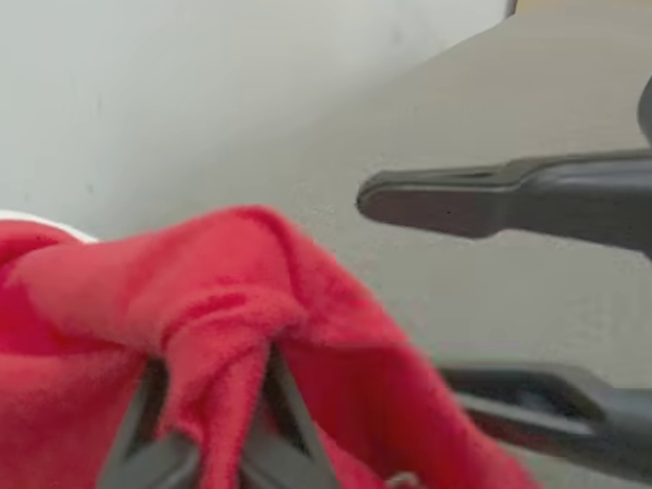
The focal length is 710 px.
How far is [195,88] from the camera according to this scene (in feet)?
2.983

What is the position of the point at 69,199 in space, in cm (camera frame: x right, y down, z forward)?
(-29.9, -5.4, 79.6)

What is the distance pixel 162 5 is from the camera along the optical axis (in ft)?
2.678

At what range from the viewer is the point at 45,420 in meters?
0.106

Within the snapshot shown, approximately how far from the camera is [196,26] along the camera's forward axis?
87.5 centimetres

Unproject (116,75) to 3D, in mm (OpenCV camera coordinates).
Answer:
(-240, -195, 795)

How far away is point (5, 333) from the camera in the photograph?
119 millimetres

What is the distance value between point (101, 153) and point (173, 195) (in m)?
0.144

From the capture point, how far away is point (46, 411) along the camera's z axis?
105 mm

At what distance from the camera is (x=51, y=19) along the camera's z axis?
27.67 inches

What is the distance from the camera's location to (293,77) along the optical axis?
1.064 meters

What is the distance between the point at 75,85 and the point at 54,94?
31 millimetres

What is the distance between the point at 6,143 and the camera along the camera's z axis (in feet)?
2.303

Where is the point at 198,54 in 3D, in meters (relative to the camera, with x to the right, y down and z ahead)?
(-0.161, -0.241, 0.893)
